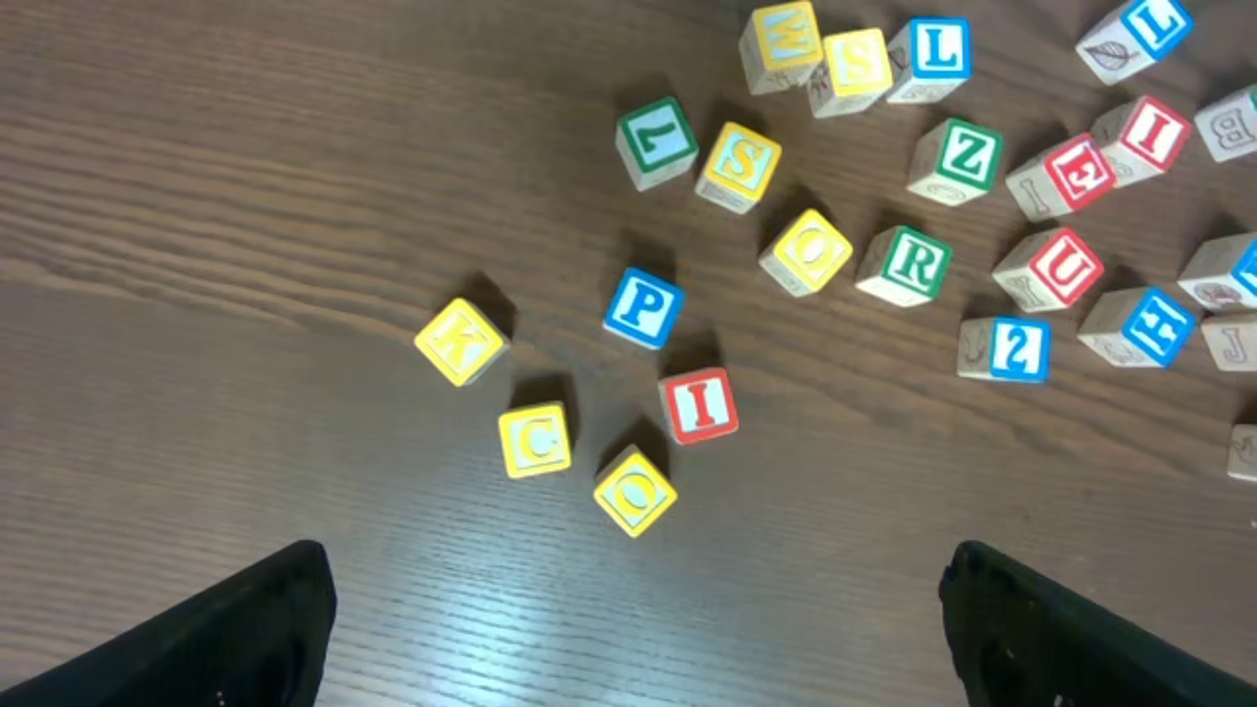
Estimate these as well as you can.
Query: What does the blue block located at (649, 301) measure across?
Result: Probably around 3 cm.
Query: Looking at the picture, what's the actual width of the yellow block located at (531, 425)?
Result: About 3 cm.
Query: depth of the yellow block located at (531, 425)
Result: I'd say 29 cm.
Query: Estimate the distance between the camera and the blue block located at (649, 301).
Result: The blue block located at (649, 301) sits about 30 cm away.
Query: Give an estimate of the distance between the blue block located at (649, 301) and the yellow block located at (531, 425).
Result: It's about 8 cm.
